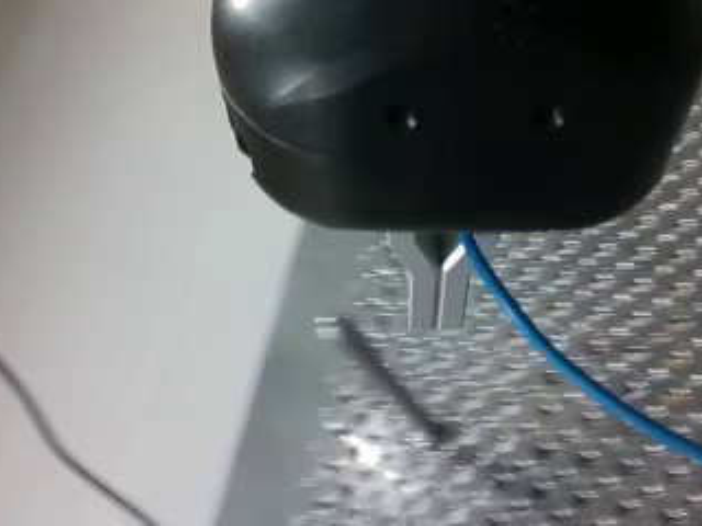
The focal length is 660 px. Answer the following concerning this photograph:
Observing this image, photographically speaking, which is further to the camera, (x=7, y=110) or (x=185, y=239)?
(x=7, y=110)

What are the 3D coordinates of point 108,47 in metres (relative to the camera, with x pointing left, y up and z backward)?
(0.212, 0.189, -0.606)

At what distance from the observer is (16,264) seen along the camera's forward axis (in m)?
0.511

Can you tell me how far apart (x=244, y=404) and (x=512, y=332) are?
163 millimetres

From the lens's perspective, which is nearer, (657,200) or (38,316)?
(657,200)

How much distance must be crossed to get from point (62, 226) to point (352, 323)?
25.6cm

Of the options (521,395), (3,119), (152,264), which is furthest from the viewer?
(3,119)

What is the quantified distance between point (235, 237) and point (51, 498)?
19.9cm

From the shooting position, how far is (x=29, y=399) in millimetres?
454

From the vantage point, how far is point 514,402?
1.145ft

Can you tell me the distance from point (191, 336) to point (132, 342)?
1.73 inches

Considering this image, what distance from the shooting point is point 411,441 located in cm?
35.7

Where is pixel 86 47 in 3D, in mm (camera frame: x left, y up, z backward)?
(233, 190, -611)

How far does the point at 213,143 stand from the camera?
51.5 centimetres

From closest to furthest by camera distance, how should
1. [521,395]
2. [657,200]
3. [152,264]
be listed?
[521,395] → [657,200] → [152,264]

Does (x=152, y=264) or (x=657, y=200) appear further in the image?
(x=152, y=264)

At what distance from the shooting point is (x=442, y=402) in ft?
1.185

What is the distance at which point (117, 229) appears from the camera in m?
0.503

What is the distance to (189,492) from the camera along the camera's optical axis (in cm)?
38.5

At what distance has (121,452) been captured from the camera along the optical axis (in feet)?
1.351

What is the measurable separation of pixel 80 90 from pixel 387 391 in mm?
396

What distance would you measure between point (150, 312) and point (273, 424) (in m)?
0.128

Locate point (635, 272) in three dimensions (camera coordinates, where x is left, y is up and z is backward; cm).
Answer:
(-15.7, -0.5, -36.1)
